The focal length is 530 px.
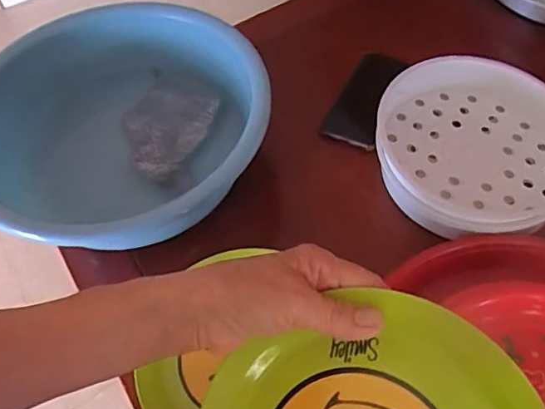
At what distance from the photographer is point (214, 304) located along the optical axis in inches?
11.29

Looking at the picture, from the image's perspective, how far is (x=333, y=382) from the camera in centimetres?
31.3

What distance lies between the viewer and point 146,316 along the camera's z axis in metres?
0.297

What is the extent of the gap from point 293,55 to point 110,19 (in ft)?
0.800

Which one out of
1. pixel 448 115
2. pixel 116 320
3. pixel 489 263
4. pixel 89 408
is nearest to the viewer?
pixel 116 320

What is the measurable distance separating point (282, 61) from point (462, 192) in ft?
1.033

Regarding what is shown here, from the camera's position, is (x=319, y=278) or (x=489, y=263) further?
(x=489, y=263)

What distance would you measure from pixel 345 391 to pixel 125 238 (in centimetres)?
25.3

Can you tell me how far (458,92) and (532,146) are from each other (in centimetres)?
11.0

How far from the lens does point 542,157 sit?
60.5 centimetres

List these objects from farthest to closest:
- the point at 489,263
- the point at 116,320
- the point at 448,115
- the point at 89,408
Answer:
the point at 448,115 > the point at 489,263 > the point at 89,408 > the point at 116,320

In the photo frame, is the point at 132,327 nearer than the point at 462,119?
Yes

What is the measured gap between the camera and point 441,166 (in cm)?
59.1

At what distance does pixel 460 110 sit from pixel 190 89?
13.29 inches

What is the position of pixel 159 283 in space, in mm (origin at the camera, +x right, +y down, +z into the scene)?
(-62, 43, 296)

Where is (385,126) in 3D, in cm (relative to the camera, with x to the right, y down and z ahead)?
(13.0, -9.0, 60.9)

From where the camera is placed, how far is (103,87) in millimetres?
693

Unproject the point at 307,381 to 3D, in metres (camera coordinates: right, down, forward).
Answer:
(0.021, 0.103, 0.317)

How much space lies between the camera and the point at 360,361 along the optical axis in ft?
1.017

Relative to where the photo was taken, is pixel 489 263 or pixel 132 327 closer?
pixel 132 327

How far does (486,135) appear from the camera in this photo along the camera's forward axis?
626 millimetres

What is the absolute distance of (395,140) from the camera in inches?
23.70

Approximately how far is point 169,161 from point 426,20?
55.2 cm
